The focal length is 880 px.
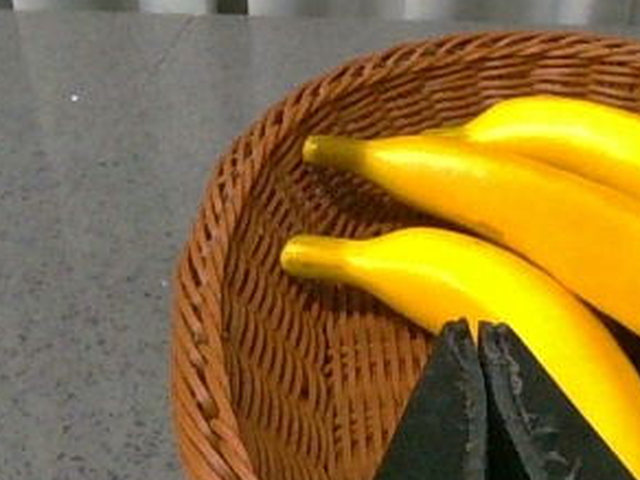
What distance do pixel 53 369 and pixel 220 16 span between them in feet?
1.16

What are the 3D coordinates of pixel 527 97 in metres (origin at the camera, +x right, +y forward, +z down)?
(0.098, 0.402, -0.067)

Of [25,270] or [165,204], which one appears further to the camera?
[165,204]

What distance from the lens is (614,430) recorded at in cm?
23.6

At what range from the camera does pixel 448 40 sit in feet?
1.32

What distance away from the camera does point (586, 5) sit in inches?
24.16

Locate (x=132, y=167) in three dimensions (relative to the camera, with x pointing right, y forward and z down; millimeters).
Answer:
(-95, 449, -37)

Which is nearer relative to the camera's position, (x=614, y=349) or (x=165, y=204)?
(x=614, y=349)

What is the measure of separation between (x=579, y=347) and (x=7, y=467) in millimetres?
187

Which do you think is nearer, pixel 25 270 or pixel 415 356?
pixel 415 356

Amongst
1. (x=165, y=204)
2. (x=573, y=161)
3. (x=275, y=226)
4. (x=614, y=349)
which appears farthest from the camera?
(x=165, y=204)

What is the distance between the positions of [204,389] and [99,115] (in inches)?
11.93

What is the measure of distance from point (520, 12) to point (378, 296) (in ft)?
1.28

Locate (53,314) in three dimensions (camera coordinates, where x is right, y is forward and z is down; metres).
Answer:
(-0.106, 0.359, 0.029)

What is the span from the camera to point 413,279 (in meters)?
0.31

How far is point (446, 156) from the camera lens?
0.34 m

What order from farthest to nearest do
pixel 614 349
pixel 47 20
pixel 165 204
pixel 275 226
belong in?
pixel 47 20
pixel 165 204
pixel 275 226
pixel 614 349

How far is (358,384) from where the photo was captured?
30.9cm

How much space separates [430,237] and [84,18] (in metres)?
0.40

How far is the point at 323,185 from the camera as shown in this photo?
371mm

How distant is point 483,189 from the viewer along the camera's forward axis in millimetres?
323

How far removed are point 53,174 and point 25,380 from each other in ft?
0.48

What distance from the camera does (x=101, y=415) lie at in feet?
1.03
